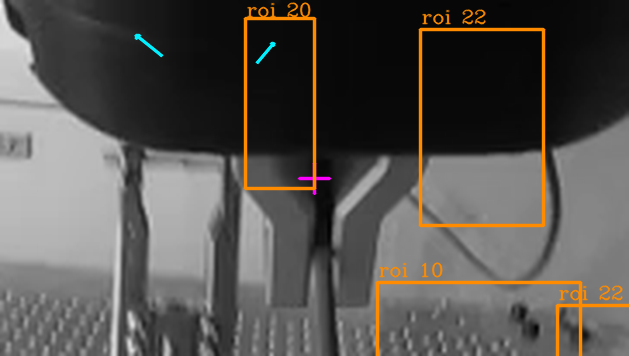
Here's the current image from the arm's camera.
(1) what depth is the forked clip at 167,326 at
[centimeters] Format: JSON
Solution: {"result_cm": 26.8}
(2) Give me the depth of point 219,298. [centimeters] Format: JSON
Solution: {"result_cm": 26.9}
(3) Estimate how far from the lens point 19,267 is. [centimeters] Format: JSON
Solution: {"result_cm": 66.9}
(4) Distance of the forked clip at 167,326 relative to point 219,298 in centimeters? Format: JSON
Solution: {"result_cm": 1.5}
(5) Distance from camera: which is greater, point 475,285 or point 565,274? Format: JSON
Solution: {"result": "point 565,274"}
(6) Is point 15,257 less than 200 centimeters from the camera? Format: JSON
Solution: {"result": true}
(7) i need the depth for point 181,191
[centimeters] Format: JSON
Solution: {"result_cm": 112.9}
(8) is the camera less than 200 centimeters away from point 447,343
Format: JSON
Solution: {"result": true}
